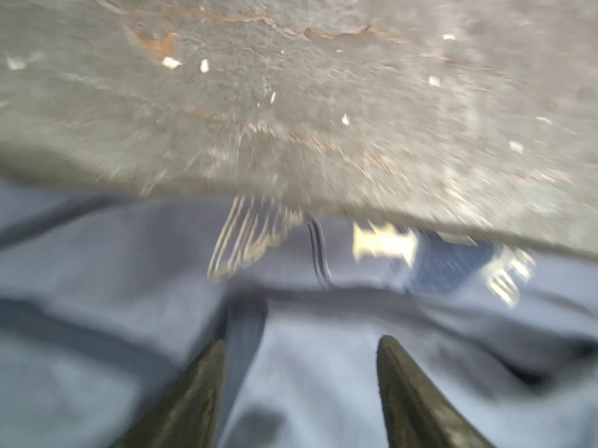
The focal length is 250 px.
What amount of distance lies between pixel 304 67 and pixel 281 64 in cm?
1.1

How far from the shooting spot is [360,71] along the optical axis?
0.133 m

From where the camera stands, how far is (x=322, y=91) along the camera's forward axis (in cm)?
13.0

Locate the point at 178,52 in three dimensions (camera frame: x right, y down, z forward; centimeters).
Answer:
(-5.6, -7.4, 11.4)

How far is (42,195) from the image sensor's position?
0.360 ft

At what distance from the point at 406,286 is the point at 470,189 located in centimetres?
7.1

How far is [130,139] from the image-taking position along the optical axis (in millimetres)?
115

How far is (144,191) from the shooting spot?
0.119 m

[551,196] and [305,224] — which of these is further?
[551,196]

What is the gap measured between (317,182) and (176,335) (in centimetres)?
10.1

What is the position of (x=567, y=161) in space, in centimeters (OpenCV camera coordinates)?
(18.7, -4.1, 17.1)

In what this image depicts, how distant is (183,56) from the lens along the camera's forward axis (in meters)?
0.115

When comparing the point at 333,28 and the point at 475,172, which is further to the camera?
the point at 475,172

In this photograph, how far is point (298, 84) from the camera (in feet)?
0.417

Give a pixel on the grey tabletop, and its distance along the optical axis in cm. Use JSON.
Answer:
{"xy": [292, 78], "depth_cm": 12.6}

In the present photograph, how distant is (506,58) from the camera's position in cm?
15.0

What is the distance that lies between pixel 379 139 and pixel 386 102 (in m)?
0.019
